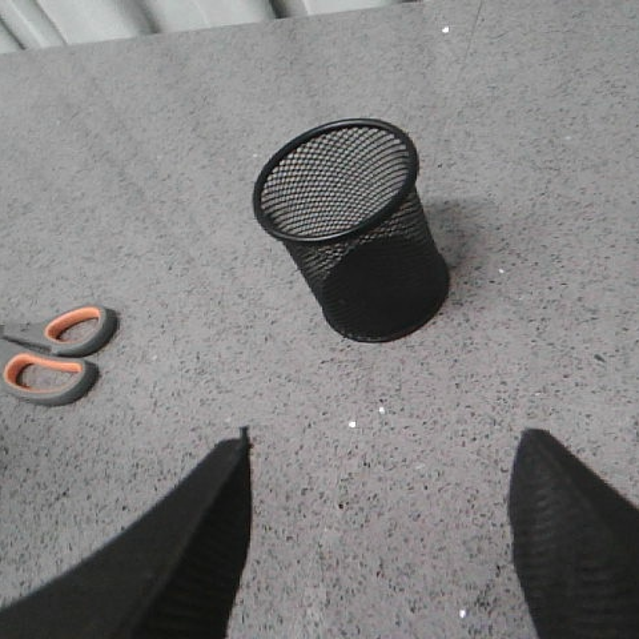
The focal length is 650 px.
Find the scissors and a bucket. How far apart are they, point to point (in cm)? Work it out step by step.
Scissors: at (48, 352), depth ≈ 45.5 cm
Bucket: at (356, 233), depth ≈ 30.4 cm
Offset across the image ≈ 22.9 cm
Depth offset = 45.5 − 30.4 = 15.1 cm
Total distance = √(offset across the image² + depth offset²) = √(22.9² + 15.1²) = 27.4 cm
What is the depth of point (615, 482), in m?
0.299
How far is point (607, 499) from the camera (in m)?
0.088
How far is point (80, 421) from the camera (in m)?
0.410
